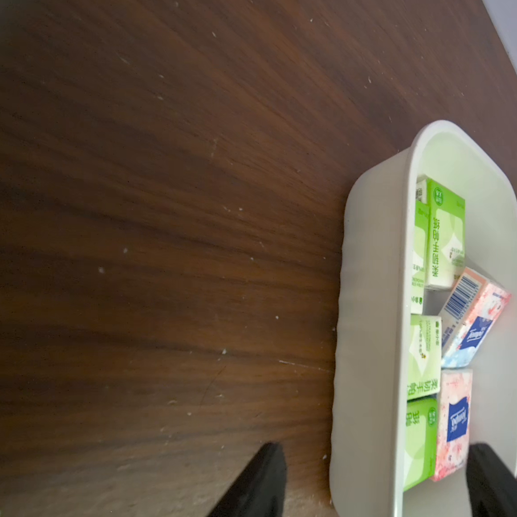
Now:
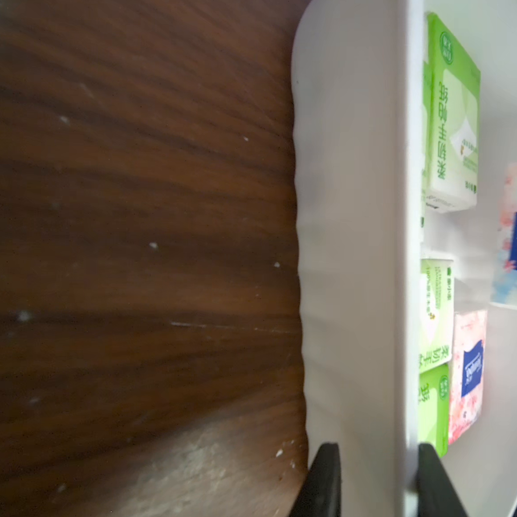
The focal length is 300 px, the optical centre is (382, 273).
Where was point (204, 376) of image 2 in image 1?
[290, 395]
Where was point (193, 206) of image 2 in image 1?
[296, 296]
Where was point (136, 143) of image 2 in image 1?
[277, 266]
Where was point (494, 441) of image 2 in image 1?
hidden
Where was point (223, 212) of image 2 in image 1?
[309, 298]
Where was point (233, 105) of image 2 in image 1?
[320, 241]
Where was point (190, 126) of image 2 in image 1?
[300, 254]
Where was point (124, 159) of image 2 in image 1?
[271, 274]
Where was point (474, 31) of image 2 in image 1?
[460, 186]
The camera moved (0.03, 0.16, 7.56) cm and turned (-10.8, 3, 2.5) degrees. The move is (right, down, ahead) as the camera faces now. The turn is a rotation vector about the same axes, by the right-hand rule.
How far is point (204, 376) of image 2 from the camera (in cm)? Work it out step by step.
In image 1: (290, 395)
Lens distortion: small, but non-square pixels can throw off triangulation
Depth ~ 9.9 cm
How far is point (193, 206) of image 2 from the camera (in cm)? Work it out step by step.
In image 1: (296, 296)
Lens distortion: small
With the camera's turn undone = (296, 296) rotated by (10.8, -3, -2.5) degrees = (278, 243)
Shift in x = 278 - 193 = 85 px
Pixels from centre = 278 - 382 = -104 px
Depth = (focal length * move right - pixels from centre * move ahead) / shift = (300 * 0.03 - (-104) * 7.56) / 85 = (9 - (-786.24)) / 85 = 795.24 / 85 = 9.4 cm
